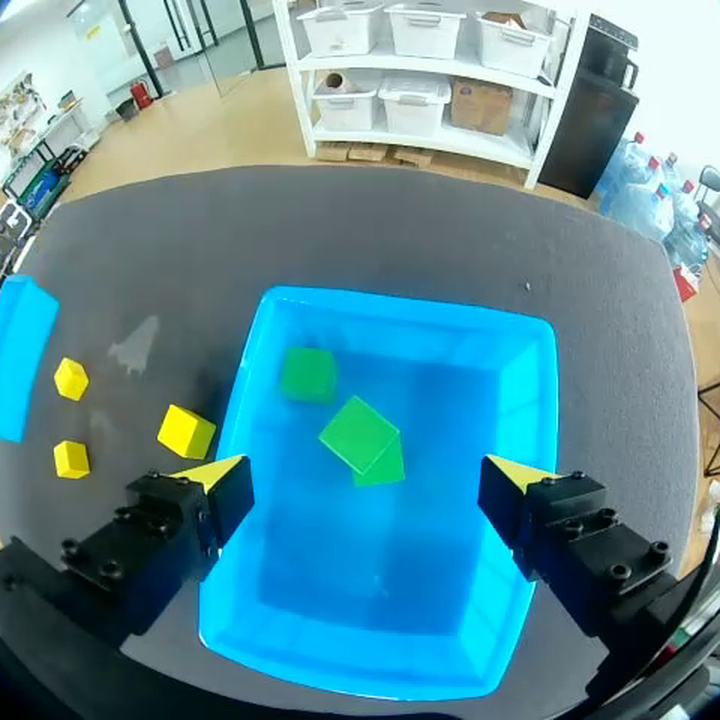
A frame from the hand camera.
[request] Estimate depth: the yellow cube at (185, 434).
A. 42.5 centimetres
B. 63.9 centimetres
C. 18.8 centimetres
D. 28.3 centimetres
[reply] C
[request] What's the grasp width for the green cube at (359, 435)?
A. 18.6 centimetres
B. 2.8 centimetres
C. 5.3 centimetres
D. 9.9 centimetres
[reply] B
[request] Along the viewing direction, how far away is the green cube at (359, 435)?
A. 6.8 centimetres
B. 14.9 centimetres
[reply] B
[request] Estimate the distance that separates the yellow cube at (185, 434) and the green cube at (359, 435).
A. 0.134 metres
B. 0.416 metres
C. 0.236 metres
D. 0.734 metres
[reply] A
